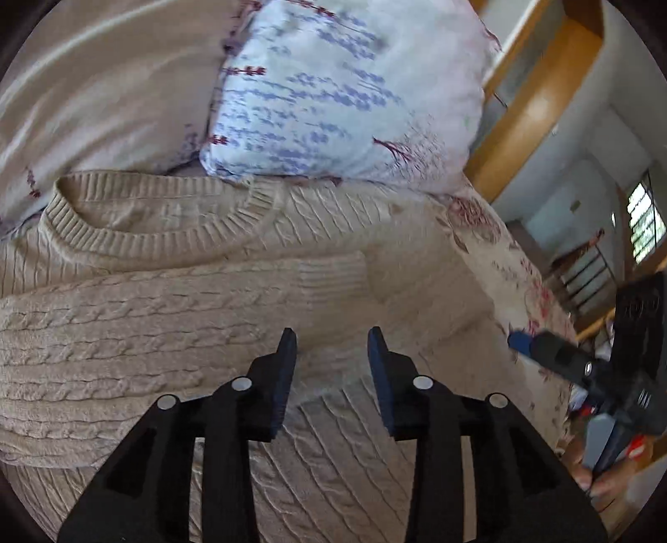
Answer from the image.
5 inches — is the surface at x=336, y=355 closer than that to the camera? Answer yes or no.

No

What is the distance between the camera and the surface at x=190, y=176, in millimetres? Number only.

189

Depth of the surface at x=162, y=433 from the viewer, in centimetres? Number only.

5.2

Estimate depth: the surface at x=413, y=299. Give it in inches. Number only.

8.1

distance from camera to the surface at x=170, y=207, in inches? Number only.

6.5

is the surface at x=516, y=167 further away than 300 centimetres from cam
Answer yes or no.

No

